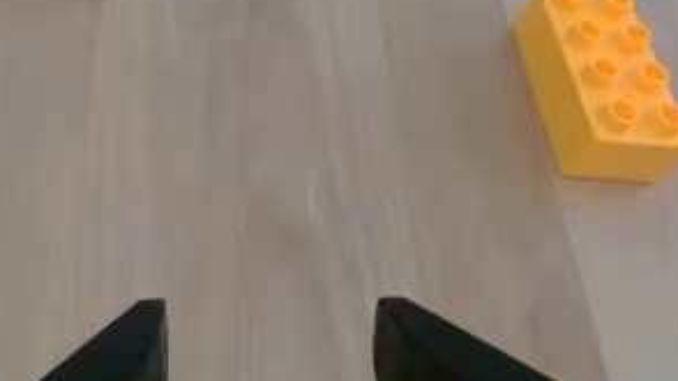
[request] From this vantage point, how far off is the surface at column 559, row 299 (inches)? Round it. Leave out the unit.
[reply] 8
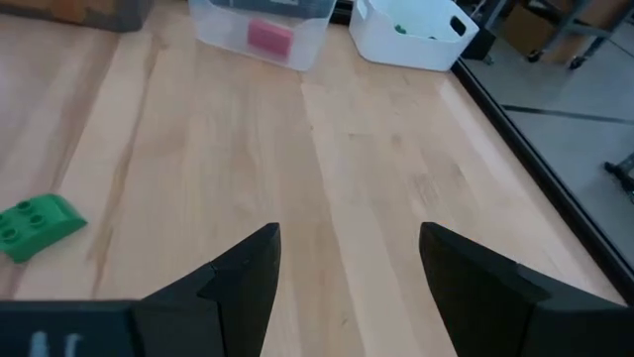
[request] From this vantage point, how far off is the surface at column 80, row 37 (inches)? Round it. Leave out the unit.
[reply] 15
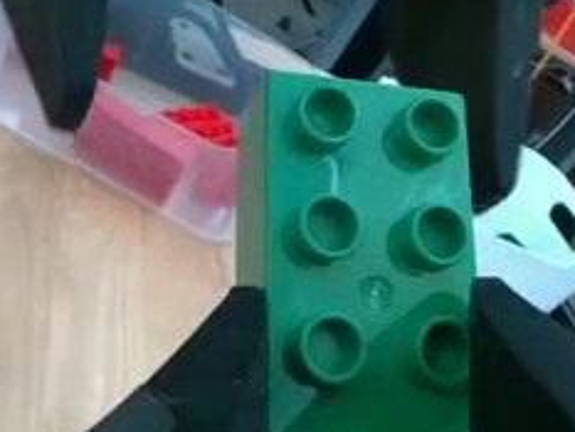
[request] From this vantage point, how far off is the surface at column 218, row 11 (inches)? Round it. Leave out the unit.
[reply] 21
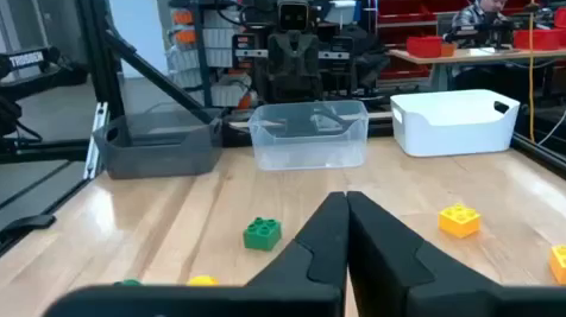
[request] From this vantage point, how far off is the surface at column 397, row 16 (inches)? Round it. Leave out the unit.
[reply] 138
